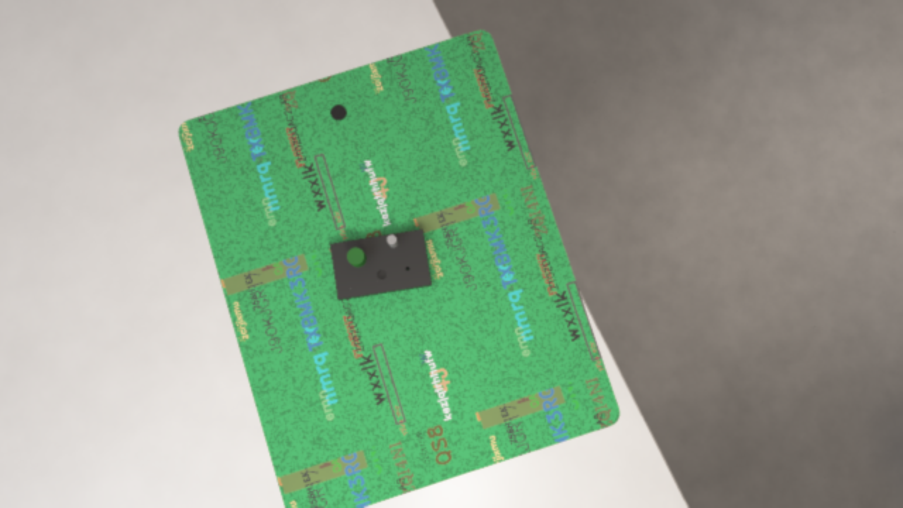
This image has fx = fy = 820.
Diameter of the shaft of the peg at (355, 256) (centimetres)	1.8
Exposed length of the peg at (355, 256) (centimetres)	2.3
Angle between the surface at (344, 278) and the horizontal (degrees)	0
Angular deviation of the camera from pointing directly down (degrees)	7
